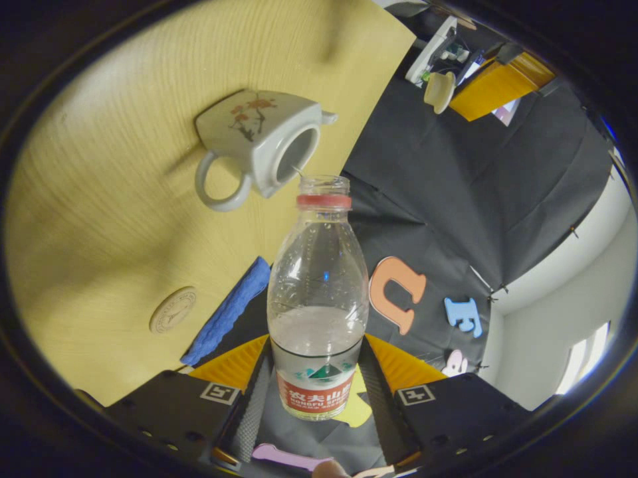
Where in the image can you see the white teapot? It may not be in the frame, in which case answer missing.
(259,138)
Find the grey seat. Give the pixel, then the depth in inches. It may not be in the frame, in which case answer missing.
missing
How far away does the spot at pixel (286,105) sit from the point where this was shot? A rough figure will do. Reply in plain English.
3 inches or so.
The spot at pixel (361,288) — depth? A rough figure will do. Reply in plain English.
Roughly 4 inches.
